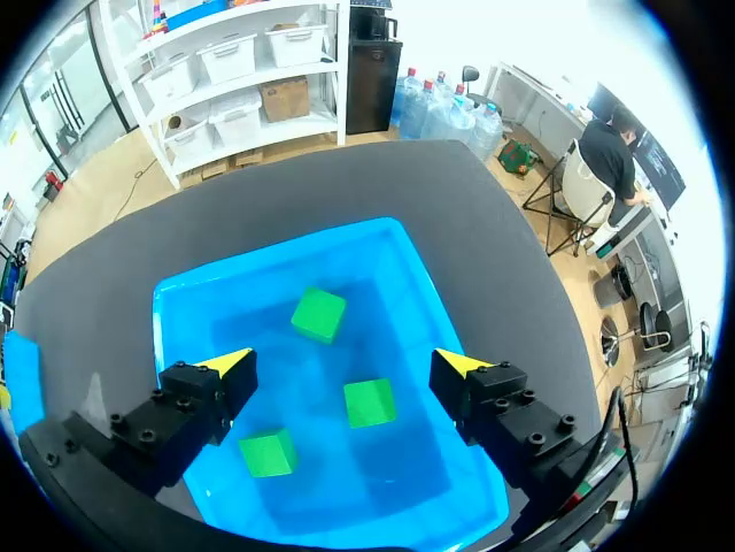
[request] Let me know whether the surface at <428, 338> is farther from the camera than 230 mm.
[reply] no
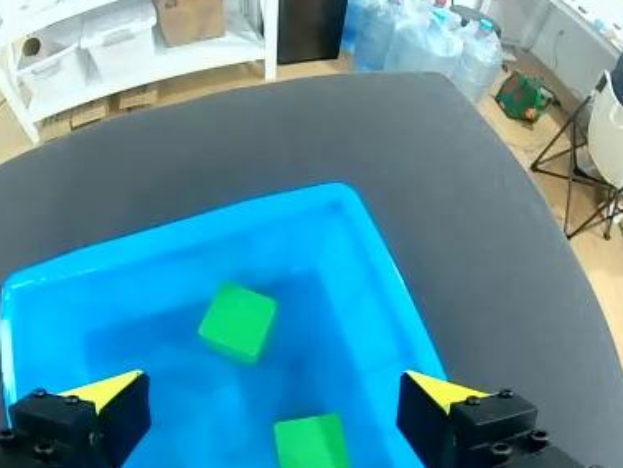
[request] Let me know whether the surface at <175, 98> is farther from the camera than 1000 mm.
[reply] yes
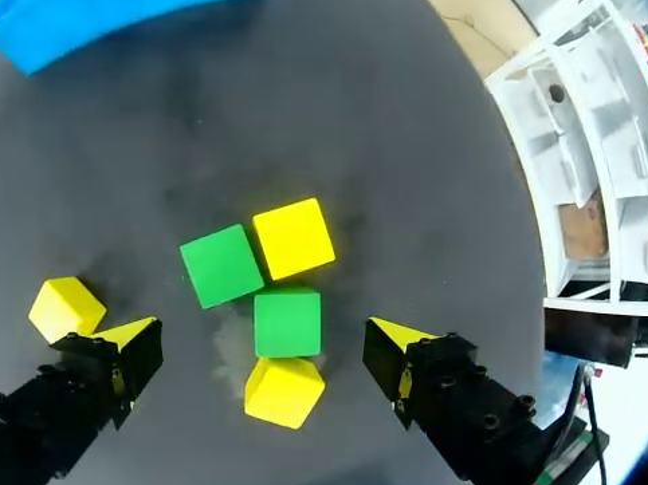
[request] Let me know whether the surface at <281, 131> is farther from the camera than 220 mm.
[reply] no
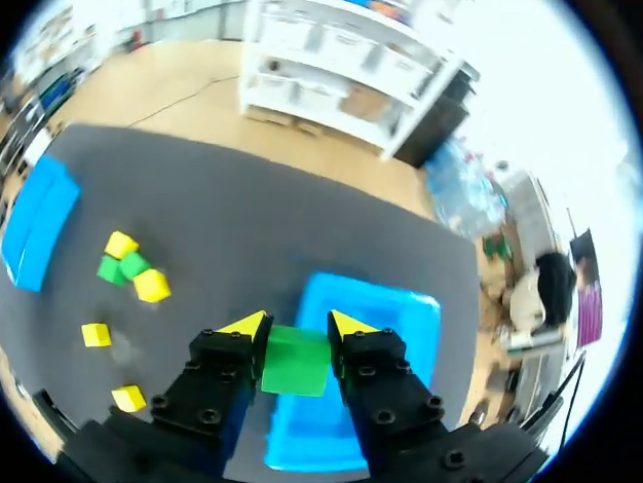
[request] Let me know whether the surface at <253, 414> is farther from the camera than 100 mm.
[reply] yes
